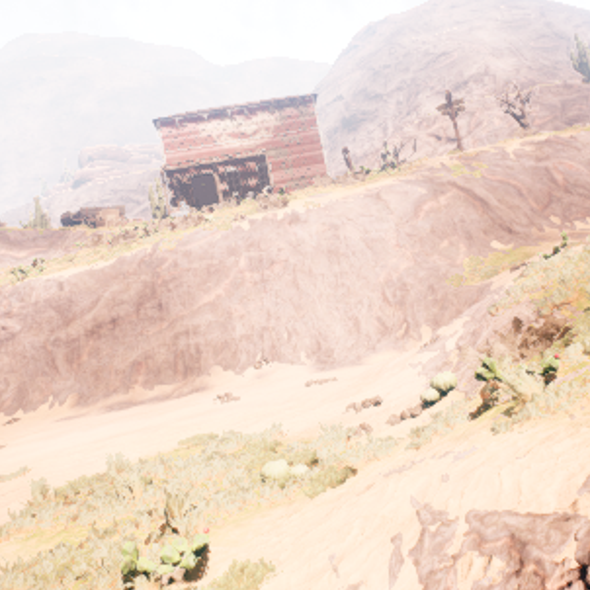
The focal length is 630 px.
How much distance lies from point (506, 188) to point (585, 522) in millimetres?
20459

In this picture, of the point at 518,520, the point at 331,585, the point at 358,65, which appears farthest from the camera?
the point at 358,65

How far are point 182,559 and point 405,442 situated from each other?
3.05 m

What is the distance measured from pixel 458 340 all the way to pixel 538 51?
207 ft

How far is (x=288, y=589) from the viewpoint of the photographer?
15.6ft

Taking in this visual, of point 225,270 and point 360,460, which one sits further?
point 225,270

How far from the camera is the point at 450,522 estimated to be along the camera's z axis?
4.14 m

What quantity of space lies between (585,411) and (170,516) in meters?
4.20

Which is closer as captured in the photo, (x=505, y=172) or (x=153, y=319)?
(x=153, y=319)

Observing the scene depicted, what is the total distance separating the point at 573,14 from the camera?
70080mm

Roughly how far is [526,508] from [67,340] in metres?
19.4

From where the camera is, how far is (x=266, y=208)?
24203 mm

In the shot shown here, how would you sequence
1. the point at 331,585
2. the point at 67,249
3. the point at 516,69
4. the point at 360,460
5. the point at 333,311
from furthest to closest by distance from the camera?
the point at 516,69 → the point at 67,249 → the point at 333,311 → the point at 360,460 → the point at 331,585

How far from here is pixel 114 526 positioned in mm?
7057

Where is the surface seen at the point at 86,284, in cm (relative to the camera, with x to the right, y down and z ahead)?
(-725, -46, 2183)

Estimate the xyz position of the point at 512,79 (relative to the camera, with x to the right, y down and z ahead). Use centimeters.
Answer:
(2093, -2089, 5831)

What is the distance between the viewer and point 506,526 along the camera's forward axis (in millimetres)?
3670

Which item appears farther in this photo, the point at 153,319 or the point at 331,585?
the point at 153,319

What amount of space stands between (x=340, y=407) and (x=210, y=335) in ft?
31.2

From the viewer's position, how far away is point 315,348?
18.6m

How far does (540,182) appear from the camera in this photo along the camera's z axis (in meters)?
22.1

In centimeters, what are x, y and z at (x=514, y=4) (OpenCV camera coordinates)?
(2614, -3464, 7126)

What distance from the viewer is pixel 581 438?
4153mm
